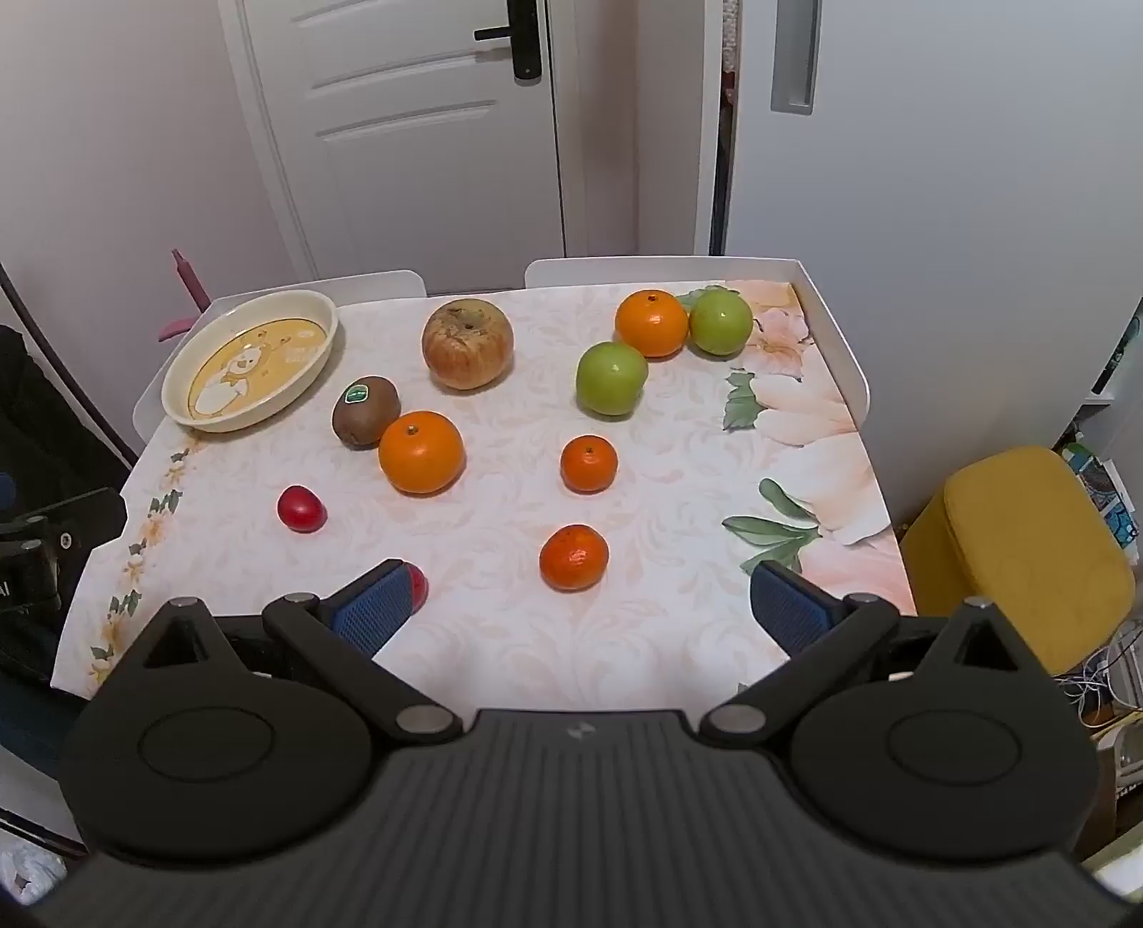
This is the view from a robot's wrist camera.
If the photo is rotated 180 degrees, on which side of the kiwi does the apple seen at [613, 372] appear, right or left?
left
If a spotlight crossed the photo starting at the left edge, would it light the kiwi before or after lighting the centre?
before
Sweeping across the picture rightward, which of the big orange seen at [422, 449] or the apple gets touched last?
the apple
